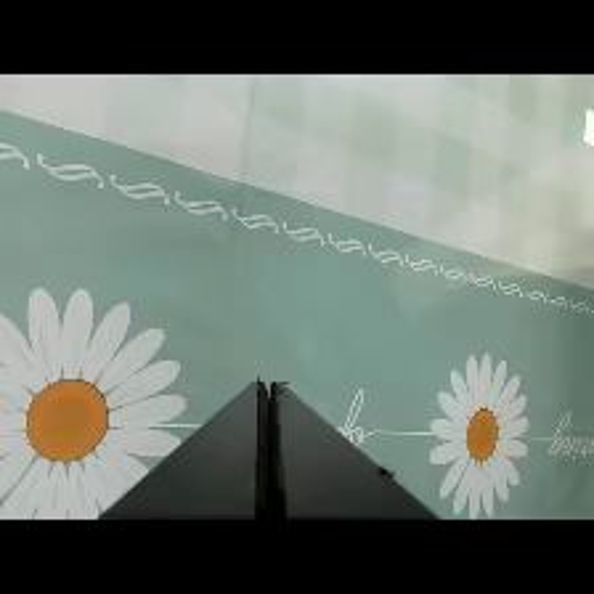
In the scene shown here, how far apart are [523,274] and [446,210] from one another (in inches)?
4.14

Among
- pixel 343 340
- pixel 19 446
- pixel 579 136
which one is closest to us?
pixel 19 446

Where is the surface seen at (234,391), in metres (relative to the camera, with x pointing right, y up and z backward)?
(-0.023, -0.045, -0.342)

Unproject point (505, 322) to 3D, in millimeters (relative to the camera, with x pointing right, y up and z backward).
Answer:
(177, -12, -495)

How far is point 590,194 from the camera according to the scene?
569 mm

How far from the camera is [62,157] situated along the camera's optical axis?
0.289 metres

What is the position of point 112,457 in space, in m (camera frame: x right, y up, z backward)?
(-0.077, -0.071, -0.301)

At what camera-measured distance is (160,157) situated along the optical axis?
12.52 inches

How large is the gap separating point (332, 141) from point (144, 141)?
0.125 metres

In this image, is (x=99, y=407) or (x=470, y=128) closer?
(x=99, y=407)

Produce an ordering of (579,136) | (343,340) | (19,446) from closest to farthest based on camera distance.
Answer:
(19,446)
(343,340)
(579,136)

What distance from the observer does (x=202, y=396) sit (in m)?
0.331

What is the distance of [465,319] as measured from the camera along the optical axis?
0.465 meters

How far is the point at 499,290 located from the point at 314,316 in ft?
0.617

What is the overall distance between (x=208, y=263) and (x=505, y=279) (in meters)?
0.267

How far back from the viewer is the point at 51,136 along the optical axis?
286 millimetres

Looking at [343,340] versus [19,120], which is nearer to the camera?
[19,120]

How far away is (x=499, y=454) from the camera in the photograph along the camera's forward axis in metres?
0.489

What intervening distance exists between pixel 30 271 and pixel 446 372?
29.3cm

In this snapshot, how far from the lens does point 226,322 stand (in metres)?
0.341

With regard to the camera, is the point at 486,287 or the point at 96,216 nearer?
the point at 96,216

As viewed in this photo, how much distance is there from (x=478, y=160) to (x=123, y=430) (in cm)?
32.6

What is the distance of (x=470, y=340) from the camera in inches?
18.43
